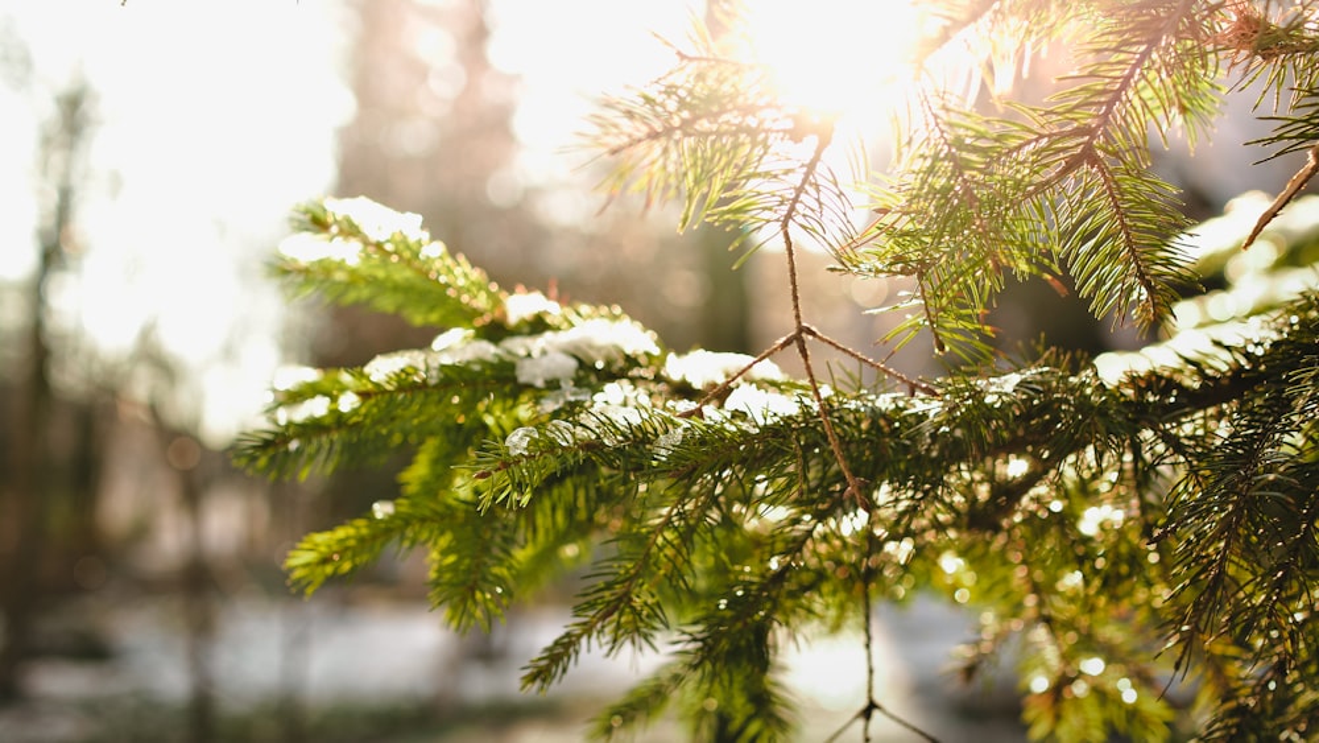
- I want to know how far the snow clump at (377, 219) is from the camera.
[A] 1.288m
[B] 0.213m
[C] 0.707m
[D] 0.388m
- [D] 0.388m
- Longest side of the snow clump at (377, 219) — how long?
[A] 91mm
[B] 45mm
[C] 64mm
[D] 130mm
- [B] 45mm
